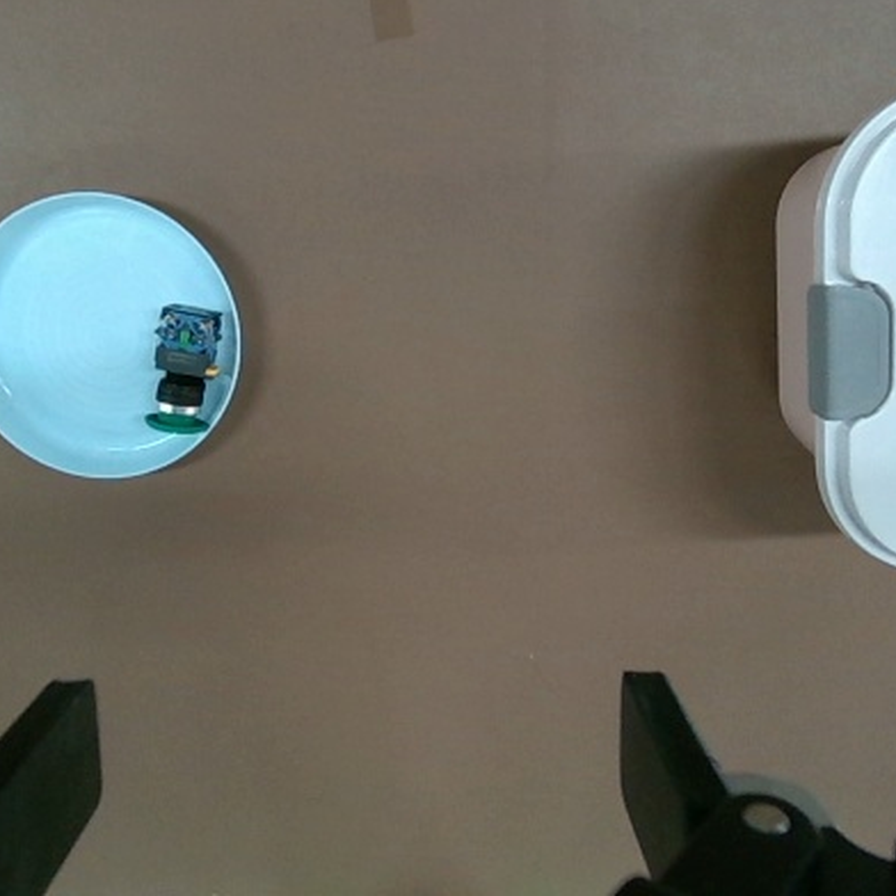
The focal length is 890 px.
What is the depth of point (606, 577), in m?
0.60
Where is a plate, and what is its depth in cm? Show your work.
Position in the image: (65, 289)
Edge pixels: (97, 193), (97, 476)
Apparent span = 476 − 193 = 283 px
Physical span ≈ 18.4 cm
Depth = focal length × physical span ÷ apparent span = 890 × 18.4 ÷ 283 = 57.9 cm
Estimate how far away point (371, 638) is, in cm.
61.5
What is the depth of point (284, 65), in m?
0.54
